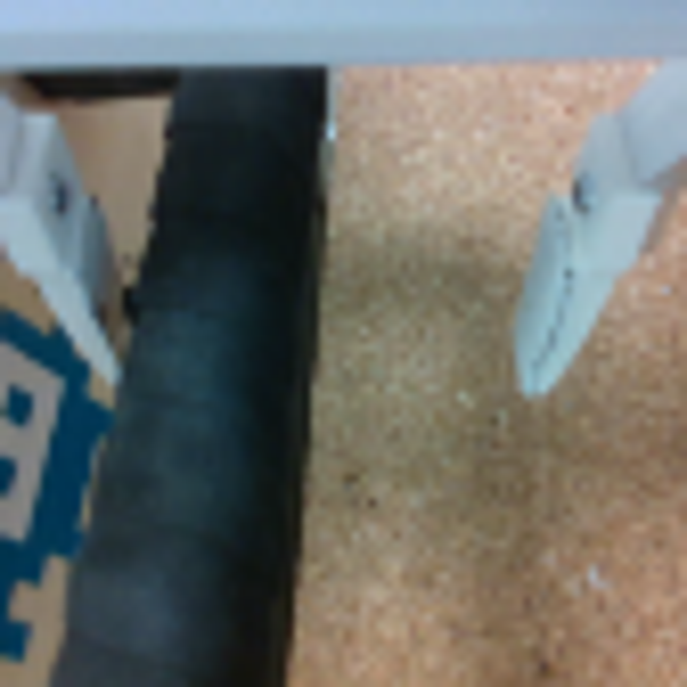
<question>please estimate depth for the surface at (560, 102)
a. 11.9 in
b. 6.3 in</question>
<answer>a</answer>
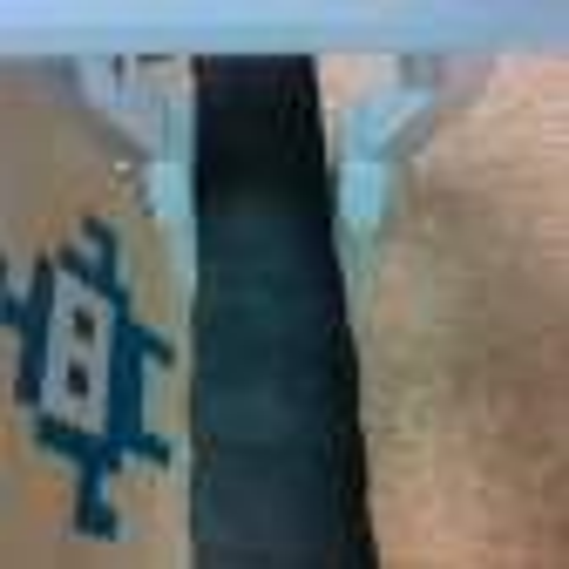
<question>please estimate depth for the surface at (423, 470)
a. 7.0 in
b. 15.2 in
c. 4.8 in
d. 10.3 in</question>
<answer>d</answer>
